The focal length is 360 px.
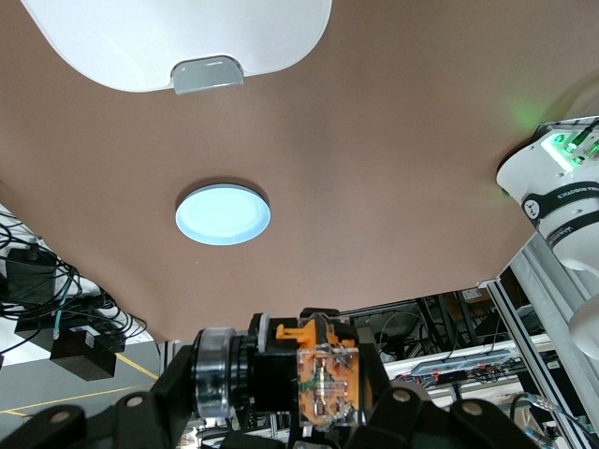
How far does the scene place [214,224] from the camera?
74.9 centimetres

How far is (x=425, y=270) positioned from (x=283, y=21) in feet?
3.09

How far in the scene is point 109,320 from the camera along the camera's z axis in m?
0.98

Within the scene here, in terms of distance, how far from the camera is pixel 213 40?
0.31 metres

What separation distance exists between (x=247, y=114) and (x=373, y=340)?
1.510ft

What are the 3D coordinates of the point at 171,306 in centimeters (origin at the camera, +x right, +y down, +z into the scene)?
(-37.0, 22.9, 102.8)

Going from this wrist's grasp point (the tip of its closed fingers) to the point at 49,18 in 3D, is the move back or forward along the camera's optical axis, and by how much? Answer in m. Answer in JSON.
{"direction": "forward", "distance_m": 0.111}

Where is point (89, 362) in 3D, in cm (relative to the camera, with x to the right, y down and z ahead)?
(-57.6, 37.1, 97.4)

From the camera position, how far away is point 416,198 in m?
0.79

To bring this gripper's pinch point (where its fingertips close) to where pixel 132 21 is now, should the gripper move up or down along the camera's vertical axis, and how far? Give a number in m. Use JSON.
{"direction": "up", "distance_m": 0.222}

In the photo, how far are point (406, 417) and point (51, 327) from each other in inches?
41.22

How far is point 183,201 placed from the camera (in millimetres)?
665

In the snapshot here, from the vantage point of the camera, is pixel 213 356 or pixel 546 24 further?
pixel 546 24

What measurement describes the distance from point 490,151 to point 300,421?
0.72m

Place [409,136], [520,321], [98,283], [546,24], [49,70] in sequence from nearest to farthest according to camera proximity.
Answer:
[49,70], [546,24], [409,136], [98,283], [520,321]

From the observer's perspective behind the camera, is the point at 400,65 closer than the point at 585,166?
Yes

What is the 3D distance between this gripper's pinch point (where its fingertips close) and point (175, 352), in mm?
1191

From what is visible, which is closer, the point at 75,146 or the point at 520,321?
the point at 75,146

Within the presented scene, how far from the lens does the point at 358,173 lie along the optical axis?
2.291 ft

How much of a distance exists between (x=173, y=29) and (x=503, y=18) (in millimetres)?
449

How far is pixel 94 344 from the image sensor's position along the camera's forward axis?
3.302ft

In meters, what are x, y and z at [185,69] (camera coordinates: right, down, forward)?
(-0.103, -0.140, 0.321)

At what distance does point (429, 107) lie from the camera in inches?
23.50

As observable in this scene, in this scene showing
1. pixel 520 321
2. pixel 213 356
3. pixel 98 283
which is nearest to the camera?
pixel 213 356

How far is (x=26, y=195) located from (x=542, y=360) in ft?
4.58

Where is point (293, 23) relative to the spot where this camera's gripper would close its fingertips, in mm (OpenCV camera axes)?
(4, -232, 143)

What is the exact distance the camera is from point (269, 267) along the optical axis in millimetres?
932
